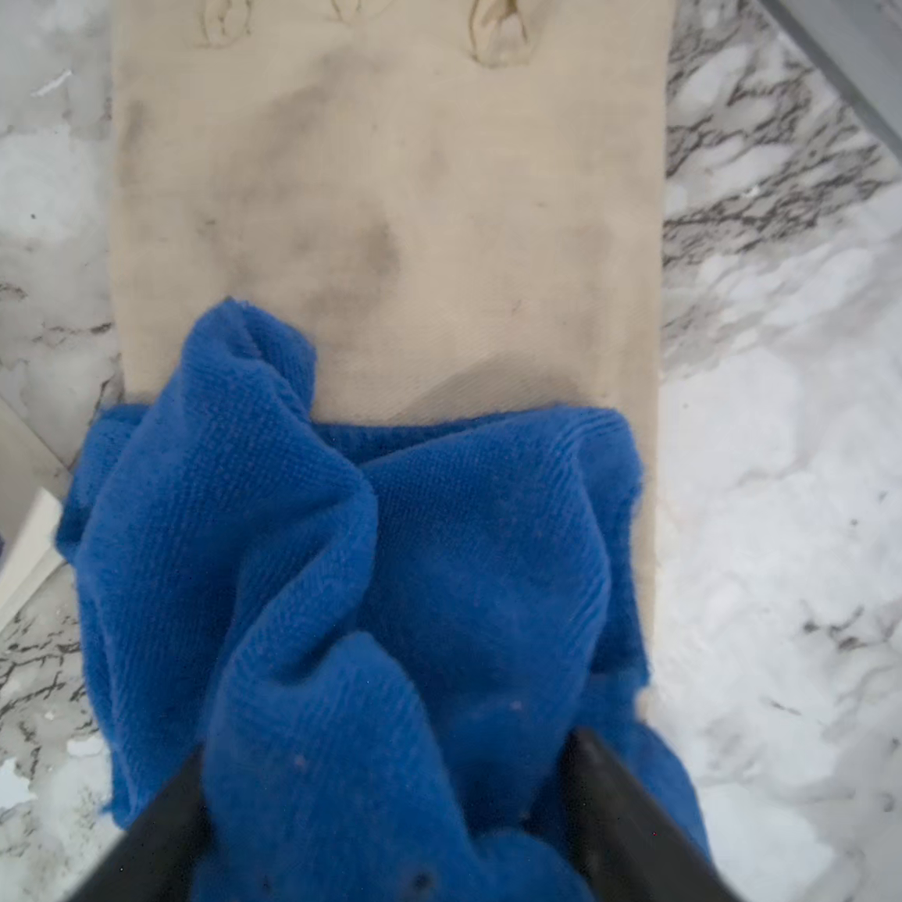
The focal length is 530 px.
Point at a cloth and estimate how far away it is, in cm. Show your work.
Location: (393, 170)
Endpoints: (112, 292), (658, 309)
Apparent span = √((658 − 112)² + (309 − 292)²) = 546 px
Physical span ≈ 13.5 cm
Depth = focal length × physical span / apparent span = 530 × 13.5 / 546 = 13.1 cm
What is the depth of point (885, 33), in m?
0.133
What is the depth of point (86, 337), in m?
0.147
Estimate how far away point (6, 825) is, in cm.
14.9
